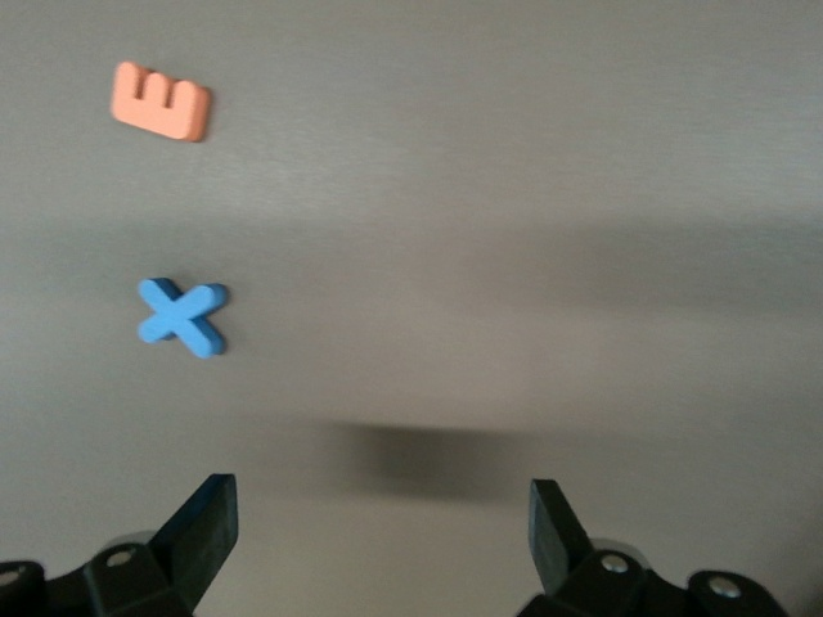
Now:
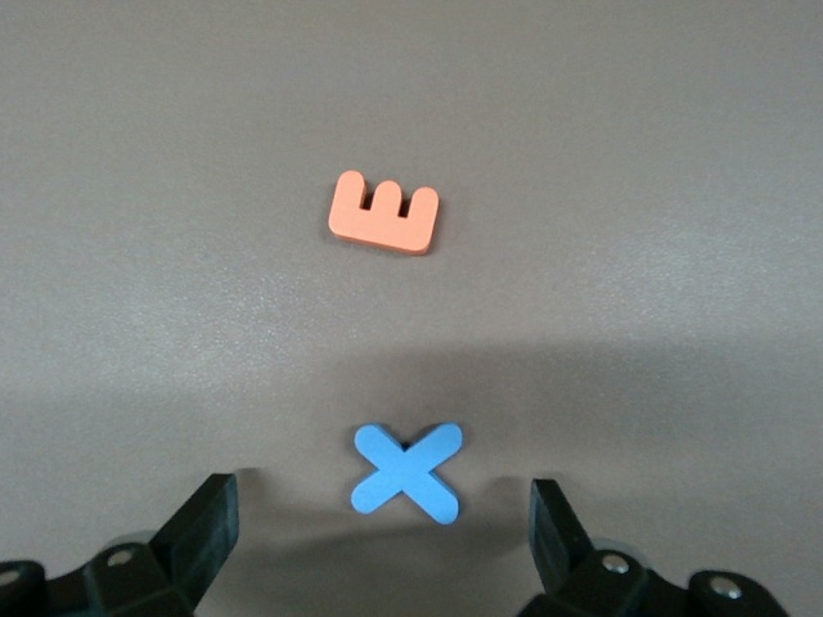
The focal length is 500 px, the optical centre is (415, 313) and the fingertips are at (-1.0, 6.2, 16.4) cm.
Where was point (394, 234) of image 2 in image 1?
[162, 123]
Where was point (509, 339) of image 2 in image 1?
[270, 214]
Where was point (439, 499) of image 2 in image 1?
[196, 339]
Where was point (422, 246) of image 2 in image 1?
[184, 135]
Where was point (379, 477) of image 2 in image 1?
[156, 318]
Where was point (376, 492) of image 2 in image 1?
[154, 329]
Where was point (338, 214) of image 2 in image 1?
[117, 102]
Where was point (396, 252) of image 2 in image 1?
[167, 139]
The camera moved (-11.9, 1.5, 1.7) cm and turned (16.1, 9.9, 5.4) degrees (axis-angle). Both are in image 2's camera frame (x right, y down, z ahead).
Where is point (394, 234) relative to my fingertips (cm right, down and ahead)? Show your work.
Same point in image 1: (162, 123)
Lens distortion: small
Corrected for the turn = (162, 123) rotated by (-16.1, -9.9, -5.4) degrees = (50, 289)
Disparity in x = 50 − 394 = -344 px
Pixels from centre = 50 − 415 = -365 px
Depth = (focal length × move right − pixels from centre × move ahead) ÷ disparity = (500 × (-11.9) − (-365) × 1.7) ÷ (-344) = (-5950 − (-620.5)) ÷ (-344) = -5329.5 ÷ (-344) = 15.5 cm
Right of the camera = (x − centre x) × depth ÷ focal length = (394 − 415) × 15.5 ÷ 500 = -0.7 cm
Down from the camera = (y − centre y) × depth ÷ focal length = (234 − 313) × 15.5 ÷ 500 = -2.4 cm
Offset = (right, down, depth) − fingertips = (-0.7, -2.4, 15.5) − (-1.0, 6.2, 16.4) = (0.3, -8.6, -0.9) cm
Would the fingertips close on that exact spot? no
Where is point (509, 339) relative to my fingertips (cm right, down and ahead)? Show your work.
Same point in image 1: (270, 214)
Lens distortion: small
Corrected for the turn = (270, 214) rotated by (-16.1, -9.9, -5.4) degrees = (170, 373)
Disparity in x = 170 − 509 = -339 px
Pixels from centre = 170 − 415 = -245 px
Depth = (focal length × move right − pixels from centre × move ahead) ÷ disparity = (500 × (-11.9) − (-245) × 1.7) ÷ (-339) = (-5950 − (-416.5)) ÷ (-339) = -5533.5 ÷ (-339) = 16.3 cm
Right of the camera = (x − centre x) × depth ÷ focal length = (509 − 415) × 16.3 ÷ 500 = 3.1 cm
Down from the camera = (y − centre y) × depth ÷ focal length = (339 − 313) × 16.3 ÷ 500 = 0.8 cm
Offset = (right, down, depth) − fingertips = (3.1, 0.8, 16.3) − (-1.0, 6.2, 16.4) = (4.1, -5.4, -0.1) cm
Would the fingertips close on that exact spot? no
